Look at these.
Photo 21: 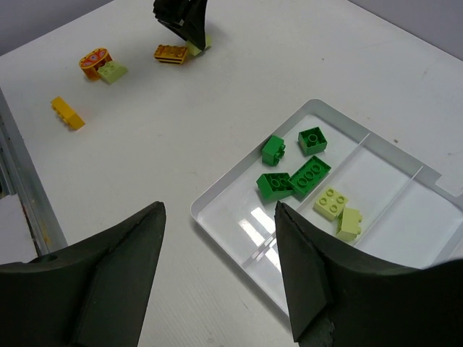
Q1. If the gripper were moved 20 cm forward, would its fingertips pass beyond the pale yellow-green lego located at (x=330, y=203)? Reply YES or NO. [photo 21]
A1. YES

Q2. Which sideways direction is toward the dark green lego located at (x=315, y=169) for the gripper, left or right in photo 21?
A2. right

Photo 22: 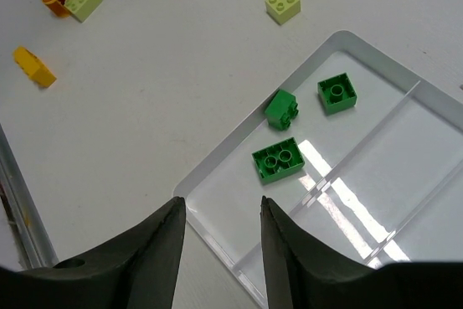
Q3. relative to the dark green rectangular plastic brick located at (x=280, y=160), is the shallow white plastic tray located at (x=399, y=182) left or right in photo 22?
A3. right

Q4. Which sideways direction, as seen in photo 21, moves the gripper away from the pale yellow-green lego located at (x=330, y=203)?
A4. left

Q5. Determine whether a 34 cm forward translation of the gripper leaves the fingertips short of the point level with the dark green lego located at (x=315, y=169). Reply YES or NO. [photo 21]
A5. NO

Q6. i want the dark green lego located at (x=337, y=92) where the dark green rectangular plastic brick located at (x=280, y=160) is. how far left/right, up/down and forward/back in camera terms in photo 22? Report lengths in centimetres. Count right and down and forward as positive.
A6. (-6.6, 7.4, -2.0)

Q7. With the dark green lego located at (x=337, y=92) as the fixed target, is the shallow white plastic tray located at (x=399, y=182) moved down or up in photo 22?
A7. up

